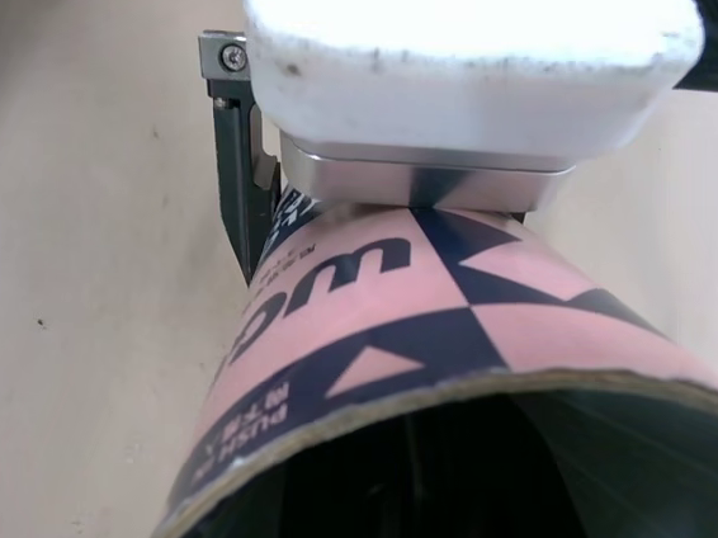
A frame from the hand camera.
How much is the distance from pixel x=258, y=319 to pixel x=6, y=449, in meters? Digits only.
Answer:
0.137
Please identify which of pixel x=703, y=443 and pixel x=103, y=272 is nearest the camera.
Answer:
pixel x=703, y=443
Where along the depth axis is pixel x=6, y=449, counting from the camera, in meters? Digits only.
Answer:
0.153
